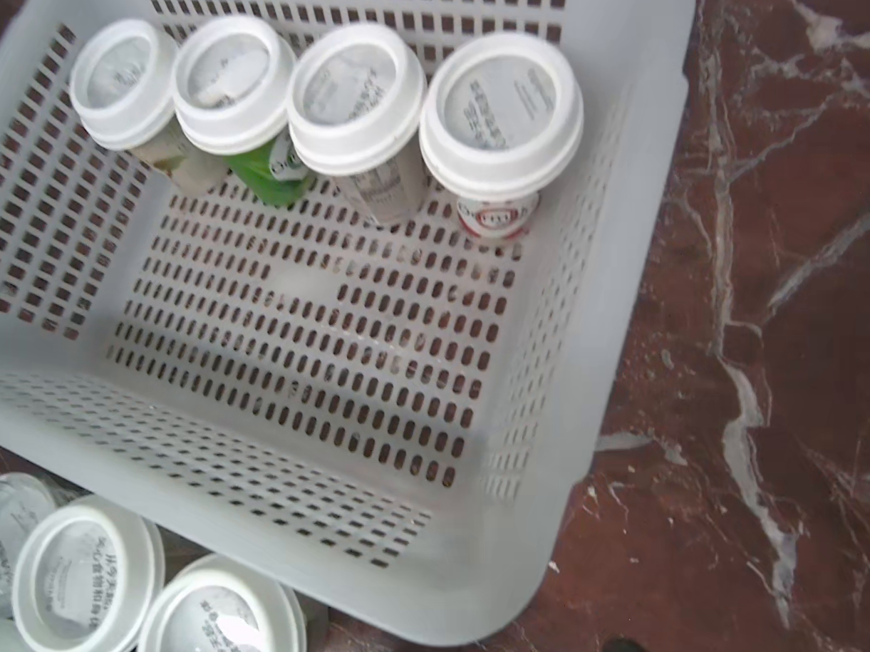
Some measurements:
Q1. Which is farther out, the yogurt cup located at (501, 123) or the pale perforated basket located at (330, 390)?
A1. It's the pale perforated basket.

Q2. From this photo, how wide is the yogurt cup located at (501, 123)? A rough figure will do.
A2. Somewhere near 7 cm.

